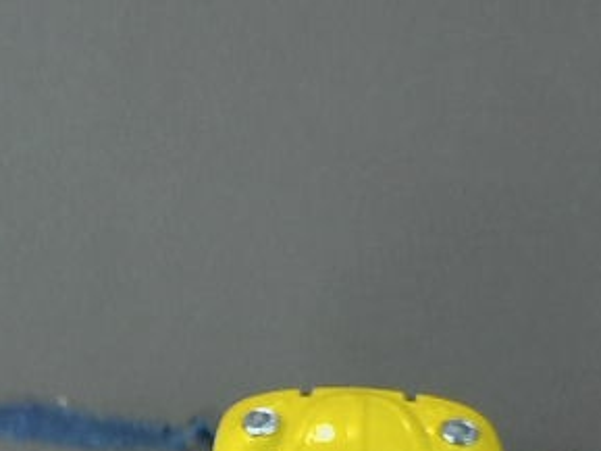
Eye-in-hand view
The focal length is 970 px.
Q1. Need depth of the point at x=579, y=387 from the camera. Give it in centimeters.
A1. about 19.5 cm

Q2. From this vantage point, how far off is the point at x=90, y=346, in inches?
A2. about 7.9 in

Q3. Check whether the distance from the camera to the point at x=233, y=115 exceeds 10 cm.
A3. yes

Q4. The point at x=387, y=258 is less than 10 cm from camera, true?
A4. no

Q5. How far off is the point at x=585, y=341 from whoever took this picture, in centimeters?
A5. about 19.6 cm

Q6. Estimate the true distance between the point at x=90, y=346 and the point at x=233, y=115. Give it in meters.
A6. about 0.058 m

